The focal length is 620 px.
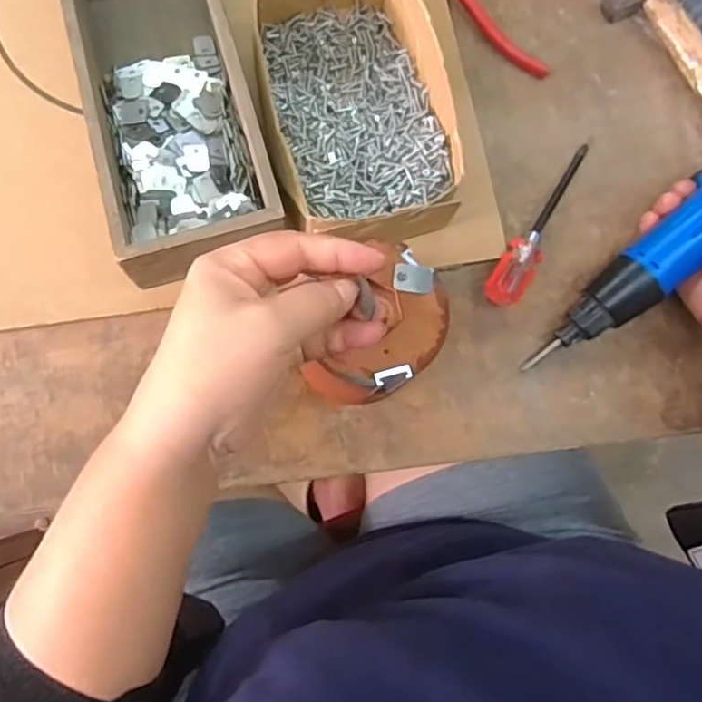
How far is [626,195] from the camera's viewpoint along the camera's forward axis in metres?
0.454

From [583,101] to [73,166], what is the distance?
0.370 meters

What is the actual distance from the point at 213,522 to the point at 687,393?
1.088ft

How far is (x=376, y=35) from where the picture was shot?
1.413 ft

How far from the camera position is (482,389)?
0.420 metres

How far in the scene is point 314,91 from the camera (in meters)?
0.420

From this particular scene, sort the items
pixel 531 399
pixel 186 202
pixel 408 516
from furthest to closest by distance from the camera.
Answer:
pixel 408 516
pixel 531 399
pixel 186 202

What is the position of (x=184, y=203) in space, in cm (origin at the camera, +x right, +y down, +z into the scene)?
(-10.8, -9.6, 38.4)

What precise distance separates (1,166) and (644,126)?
1.501 ft

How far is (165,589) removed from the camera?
0.248 metres

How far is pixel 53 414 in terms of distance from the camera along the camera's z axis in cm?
39.3

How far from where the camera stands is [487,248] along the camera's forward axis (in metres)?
0.428

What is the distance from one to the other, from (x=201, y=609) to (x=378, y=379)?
146mm

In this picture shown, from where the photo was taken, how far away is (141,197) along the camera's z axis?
378mm

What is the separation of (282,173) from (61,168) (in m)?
0.164

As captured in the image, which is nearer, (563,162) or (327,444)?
(327,444)

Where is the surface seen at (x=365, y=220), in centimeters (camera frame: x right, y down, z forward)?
(0.7, -7.8, 36.5)

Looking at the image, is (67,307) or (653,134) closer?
(67,307)

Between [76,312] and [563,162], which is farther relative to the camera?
[563,162]

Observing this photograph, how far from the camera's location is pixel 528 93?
1.508 feet

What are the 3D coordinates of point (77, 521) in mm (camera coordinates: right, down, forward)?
(-103, 63, 229)

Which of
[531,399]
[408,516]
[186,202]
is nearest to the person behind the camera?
[186,202]
